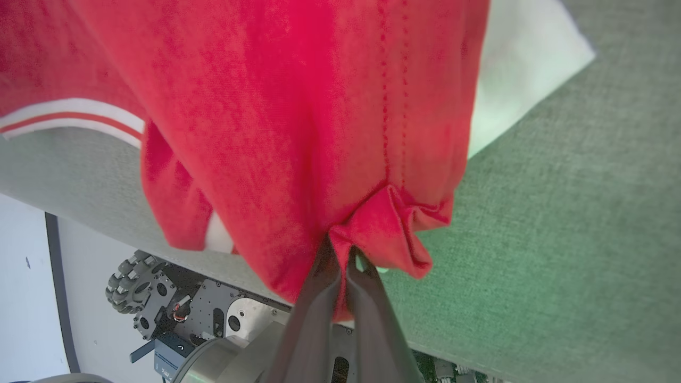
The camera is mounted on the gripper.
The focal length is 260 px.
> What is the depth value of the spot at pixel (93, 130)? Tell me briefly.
In camera coordinates, the spot at pixel (93, 130) has a depth of 13.0 centimeters.
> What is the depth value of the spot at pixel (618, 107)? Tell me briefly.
In camera coordinates, the spot at pixel (618, 107) has a depth of 6.7 centimeters.
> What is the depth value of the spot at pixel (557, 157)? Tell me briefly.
In camera coordinates, the spot at pixel (557, 157) has a depth of 7.5 centimeters.
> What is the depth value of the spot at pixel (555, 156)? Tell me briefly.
In camera coordinates, the spot at pixel (555, 156) has a depth of 7.6 centimeters.
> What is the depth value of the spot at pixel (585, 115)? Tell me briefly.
In camera coordinates, the spot at pixel (585, 115) has a depth of 7.1 centimeters.
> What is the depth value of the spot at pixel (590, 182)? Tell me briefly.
In camera coordinates, the spot at pixel (590, 182) has a depth of 7.3 centimeters.
